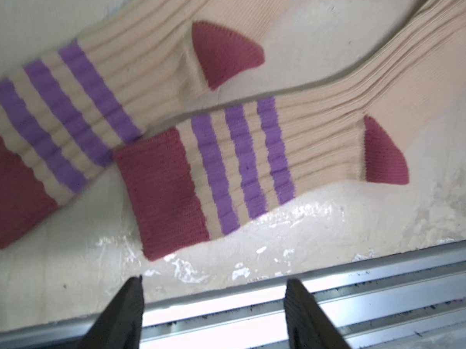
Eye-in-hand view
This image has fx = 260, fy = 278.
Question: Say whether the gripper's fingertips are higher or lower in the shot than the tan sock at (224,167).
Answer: Lower

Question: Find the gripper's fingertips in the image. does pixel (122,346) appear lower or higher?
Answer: Lower

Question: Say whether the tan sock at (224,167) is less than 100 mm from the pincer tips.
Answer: Yes

